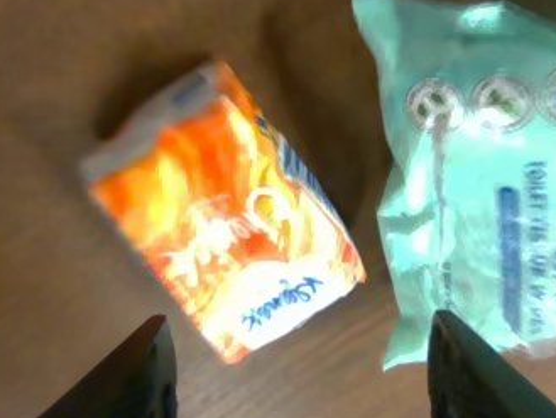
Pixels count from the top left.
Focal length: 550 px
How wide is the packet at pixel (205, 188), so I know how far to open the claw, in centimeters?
~5.0 cm
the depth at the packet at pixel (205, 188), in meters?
~0.141 m
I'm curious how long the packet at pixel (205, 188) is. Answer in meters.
~0.077 m
